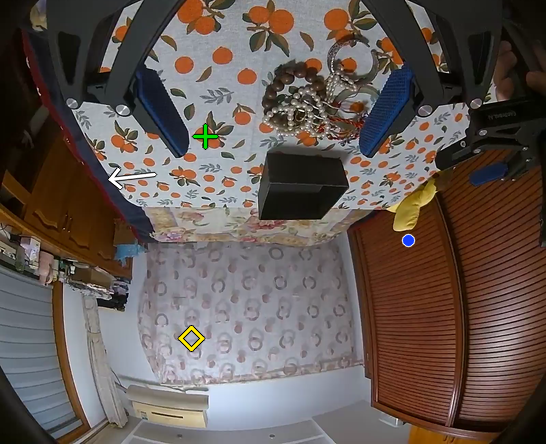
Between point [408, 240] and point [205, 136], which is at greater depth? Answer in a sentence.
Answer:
Point [408, 240] is more distant.
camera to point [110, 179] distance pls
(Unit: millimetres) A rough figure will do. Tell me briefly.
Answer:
About 695 millimeters from the camera.
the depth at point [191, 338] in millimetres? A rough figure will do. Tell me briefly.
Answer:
About 1711 millimeters.
